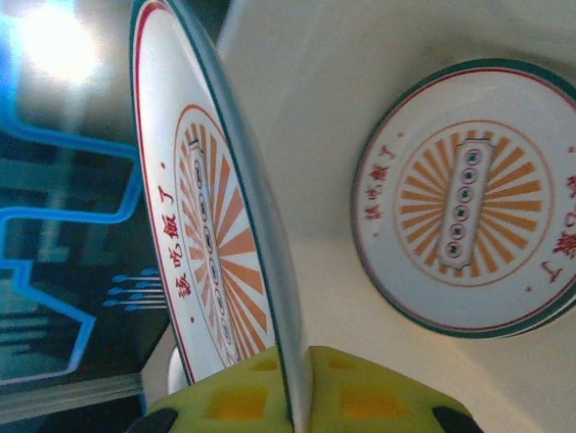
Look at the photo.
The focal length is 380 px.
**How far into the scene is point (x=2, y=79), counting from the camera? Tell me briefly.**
It's 0.343m away.

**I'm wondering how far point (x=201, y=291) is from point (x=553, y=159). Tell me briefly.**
approx 0.212m

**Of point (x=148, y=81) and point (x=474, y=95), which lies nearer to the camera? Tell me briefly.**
Point (x=148, y=81) is closer to the camera.

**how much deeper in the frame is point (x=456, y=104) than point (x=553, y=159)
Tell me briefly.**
Approximately 0.051m.

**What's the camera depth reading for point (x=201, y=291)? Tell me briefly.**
It's roughly 0.184m from the lens.

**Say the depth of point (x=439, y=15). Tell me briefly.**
Depth: 0.243m.

